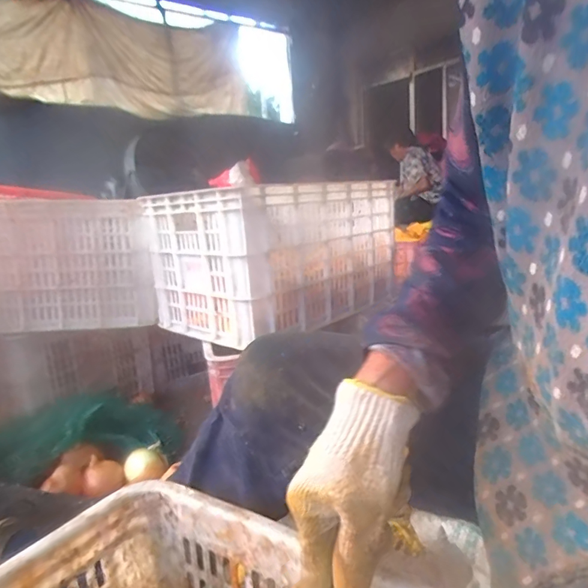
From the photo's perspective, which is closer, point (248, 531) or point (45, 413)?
point (248, 531)

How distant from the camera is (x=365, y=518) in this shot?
10.28 inches

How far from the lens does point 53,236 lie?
3.301 feet

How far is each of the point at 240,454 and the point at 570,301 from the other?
340mm

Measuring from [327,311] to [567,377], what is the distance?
2.361 ft

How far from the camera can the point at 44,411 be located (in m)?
0.977

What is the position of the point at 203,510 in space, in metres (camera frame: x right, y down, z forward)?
(-0.082, 0.196, 0.393)

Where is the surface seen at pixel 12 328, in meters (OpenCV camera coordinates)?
(-0.662, 0.081, 1.019)

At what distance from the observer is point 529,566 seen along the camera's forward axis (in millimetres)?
273

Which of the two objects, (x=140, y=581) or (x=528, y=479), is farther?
(x=140, y=581)

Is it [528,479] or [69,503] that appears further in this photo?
[69,503]

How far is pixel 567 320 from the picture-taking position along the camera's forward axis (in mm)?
187

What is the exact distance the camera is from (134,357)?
4.142 ft

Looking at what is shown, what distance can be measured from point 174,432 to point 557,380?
39.11 inches

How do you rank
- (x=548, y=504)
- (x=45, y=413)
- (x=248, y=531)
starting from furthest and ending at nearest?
(x=45, y=413), (x=248, y=531), (x=548, y=504)

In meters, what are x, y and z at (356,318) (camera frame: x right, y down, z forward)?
(0.141, 0.057, 0.989)

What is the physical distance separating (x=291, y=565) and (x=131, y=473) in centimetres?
62.1

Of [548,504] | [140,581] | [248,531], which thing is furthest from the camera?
[140,581]

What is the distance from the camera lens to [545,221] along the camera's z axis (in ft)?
0.671

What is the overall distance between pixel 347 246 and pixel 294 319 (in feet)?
0.700

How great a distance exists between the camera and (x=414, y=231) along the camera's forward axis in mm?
2595

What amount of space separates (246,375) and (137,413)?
0.718 meters

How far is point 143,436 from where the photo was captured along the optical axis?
1.025 meters
